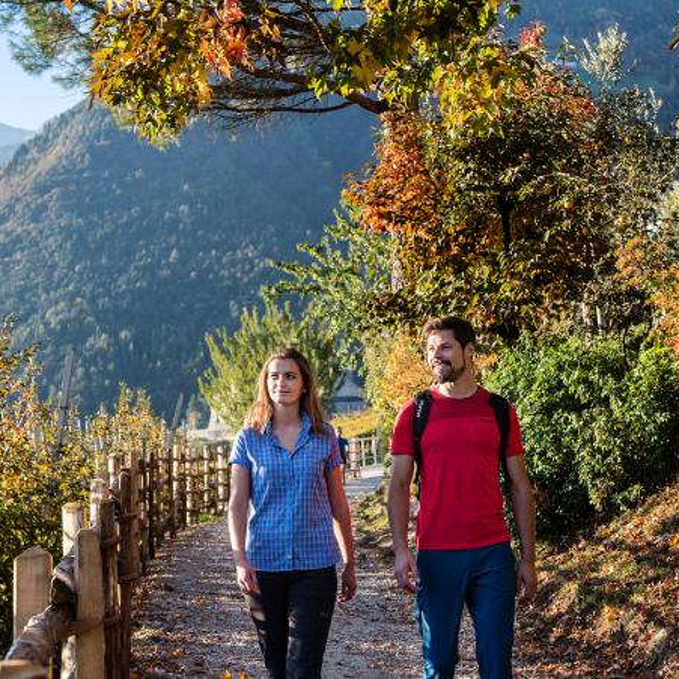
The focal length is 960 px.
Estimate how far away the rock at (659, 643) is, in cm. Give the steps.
Edge pixels: (666, 627), (650, 659)
True span ~ 21.9 cm
Apparent span = sqrt((666 - 650)**2 + (659 - 627)**2) = 36 px
Depth = focal length * true span / apparent span = 960 * 21.9 / 36 = 584.0 cm
